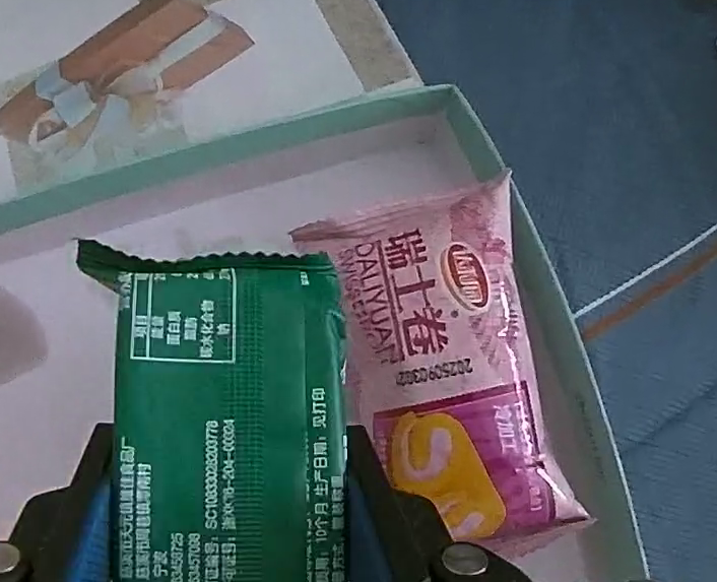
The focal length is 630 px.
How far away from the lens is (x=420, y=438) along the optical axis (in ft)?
0.486

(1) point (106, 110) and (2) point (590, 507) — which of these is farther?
(1) point (106, 110)

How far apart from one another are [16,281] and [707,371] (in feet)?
0.797

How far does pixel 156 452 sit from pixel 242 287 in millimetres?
32

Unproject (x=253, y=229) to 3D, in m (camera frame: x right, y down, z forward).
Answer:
(-0.033, -0.020, 0.197)

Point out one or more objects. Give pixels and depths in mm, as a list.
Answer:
- green pack (227,455): 99 mm
- pink roll pack (456,364): 150 mm

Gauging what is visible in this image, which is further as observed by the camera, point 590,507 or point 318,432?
point 590,507

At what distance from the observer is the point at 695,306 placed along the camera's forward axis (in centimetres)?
20.7

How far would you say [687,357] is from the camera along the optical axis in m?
0.201

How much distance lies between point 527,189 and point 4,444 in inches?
7.66

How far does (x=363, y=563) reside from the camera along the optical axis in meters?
0.091

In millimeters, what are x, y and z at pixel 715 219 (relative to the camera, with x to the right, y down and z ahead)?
(144, -26, 219)

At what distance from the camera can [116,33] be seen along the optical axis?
220 millimetres

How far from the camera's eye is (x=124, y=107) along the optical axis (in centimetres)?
21.1

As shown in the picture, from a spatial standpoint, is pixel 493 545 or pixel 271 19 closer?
pixel 493 545

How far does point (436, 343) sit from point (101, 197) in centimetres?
11.0

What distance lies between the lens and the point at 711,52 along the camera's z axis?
0.811 ft

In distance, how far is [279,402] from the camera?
0.340 feet
